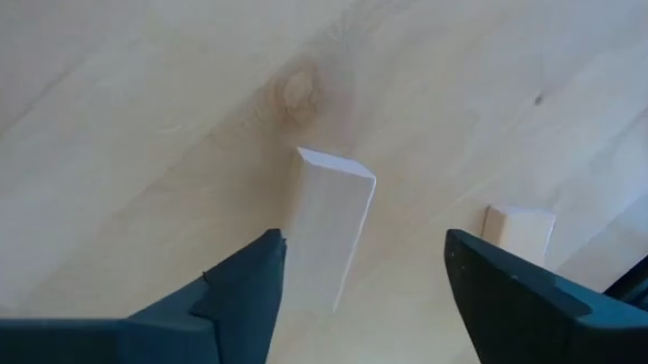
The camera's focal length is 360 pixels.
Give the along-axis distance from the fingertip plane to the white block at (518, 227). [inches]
Approximately 2.9 inches.
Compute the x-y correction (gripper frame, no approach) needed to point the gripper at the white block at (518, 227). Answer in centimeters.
You'd move 9.2 centimeters right and 3.0 centimeters down.
